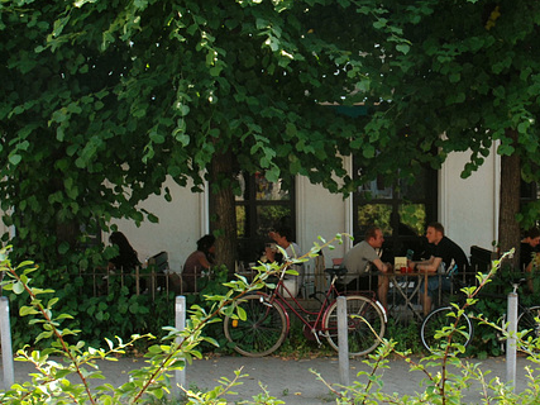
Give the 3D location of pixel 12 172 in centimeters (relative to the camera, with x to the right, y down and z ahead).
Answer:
(-282, -32, 885)

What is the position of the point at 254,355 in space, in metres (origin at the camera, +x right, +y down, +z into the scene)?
(-0.18, 1.80, 9.56)

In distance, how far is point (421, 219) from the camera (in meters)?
14.3

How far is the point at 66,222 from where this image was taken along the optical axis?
372 inches

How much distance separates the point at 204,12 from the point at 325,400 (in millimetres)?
4071

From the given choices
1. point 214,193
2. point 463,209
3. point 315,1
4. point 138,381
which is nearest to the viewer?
point 138,381

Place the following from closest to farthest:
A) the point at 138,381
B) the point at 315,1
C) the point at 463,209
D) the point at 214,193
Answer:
1. the point at 138,381
2. the point at 315,1
3. the point at 214,193
4. the point at 463,209

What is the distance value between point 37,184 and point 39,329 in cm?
170

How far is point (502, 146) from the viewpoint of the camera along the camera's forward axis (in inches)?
338

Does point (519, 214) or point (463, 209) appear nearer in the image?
point (519, 214)

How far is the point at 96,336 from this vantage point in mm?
9620

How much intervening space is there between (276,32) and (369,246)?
12.0 ft

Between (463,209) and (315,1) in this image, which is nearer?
(315,1)

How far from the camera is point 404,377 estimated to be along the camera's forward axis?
8646mm

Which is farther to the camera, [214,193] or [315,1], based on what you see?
[214,193]

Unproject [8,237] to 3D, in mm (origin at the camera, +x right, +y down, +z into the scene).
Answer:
(-3205, 426, 9913)

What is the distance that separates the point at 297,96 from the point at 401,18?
152 cm

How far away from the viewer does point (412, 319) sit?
993 cm

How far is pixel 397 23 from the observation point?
28.0ft

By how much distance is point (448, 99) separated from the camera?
8.77 metres

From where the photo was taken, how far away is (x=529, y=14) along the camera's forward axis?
8.44 meters

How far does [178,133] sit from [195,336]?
487 centimetres

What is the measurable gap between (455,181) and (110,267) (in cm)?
646
